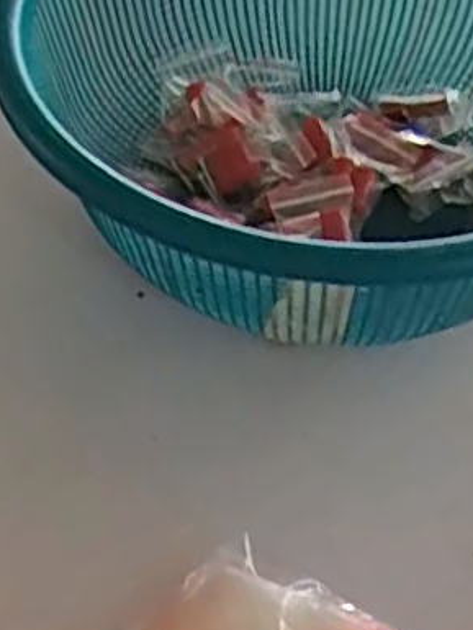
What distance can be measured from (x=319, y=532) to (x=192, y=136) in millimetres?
222

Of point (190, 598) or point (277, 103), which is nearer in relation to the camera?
point (190, 598)

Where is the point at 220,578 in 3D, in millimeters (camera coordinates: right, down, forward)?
(-6, 100, 371)

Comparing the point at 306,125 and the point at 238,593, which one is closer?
the point at 238,593

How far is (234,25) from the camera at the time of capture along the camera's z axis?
1.878ft

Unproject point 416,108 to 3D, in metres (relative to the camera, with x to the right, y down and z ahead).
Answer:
(0.100, -0.113, 0.554)

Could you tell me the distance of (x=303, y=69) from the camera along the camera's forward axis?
0.58 meters

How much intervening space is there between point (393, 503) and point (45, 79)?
248 mm

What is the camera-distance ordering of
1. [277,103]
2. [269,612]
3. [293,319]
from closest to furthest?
[269,612] < [293,319] < [277,103]

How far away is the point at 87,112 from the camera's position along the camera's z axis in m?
0.51

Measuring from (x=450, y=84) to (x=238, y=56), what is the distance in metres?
0.12

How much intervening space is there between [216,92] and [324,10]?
0.08 meters

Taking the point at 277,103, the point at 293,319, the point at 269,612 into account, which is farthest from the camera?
the point at 277,103

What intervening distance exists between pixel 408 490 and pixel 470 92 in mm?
245

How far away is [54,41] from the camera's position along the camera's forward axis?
49.3cm

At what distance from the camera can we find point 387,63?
0.57 meters

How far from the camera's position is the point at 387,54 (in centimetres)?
56.7

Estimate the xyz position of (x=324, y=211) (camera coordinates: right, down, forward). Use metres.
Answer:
(0.041, -0.047, 0.464)

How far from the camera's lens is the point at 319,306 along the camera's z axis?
0.39m

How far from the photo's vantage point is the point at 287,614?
1.170ft

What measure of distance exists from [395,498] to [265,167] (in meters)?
0.18

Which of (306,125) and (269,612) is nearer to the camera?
(269,612)

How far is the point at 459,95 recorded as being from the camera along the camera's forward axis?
21.90 inches
